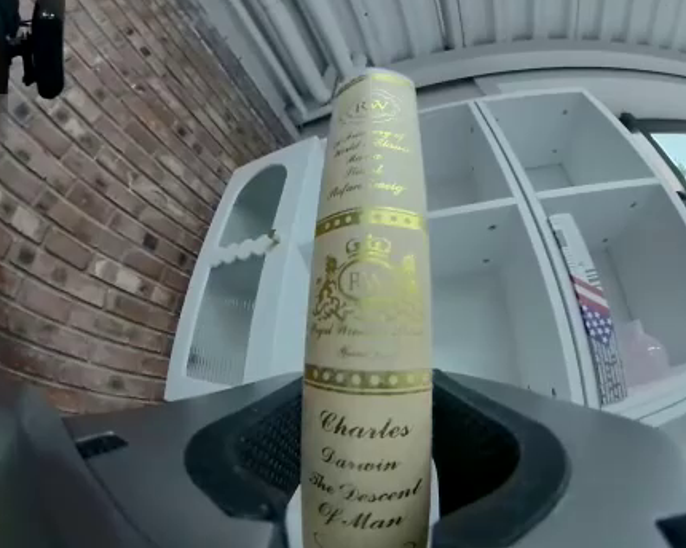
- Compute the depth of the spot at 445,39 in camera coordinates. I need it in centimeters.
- 94.4 cm
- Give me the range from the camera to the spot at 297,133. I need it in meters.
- 1.295 m
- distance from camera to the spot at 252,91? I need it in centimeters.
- 94.2 cm
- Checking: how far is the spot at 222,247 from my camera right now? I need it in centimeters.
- 53.7 cm
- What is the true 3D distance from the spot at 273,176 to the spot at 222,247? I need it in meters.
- 0.234 m
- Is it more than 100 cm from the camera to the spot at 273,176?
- no
